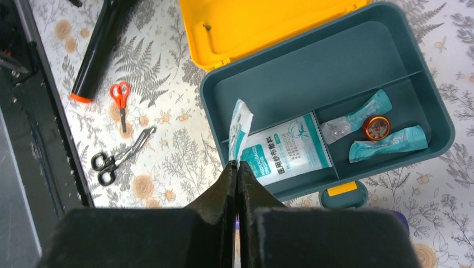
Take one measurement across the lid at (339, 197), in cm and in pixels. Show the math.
Physical size ≈ 4.8 cm
Edge pixels: (320, 201), (367, 192)
Size in pixels = √((367 - 320)² + (201 - 192)²) = 48 px
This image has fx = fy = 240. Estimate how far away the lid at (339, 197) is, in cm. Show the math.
Distance from the camera = focal length · physical size / size in pixels = 240 · 4.8 / 48 = 24.0 cm
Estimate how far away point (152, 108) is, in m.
0.427
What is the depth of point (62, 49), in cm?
47.7
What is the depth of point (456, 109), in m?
0.323
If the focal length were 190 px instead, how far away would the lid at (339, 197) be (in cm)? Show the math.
Distance from the camera = focal length · physical size / size in pixels = 190 · 4.8 / 48 = 19.0 cm
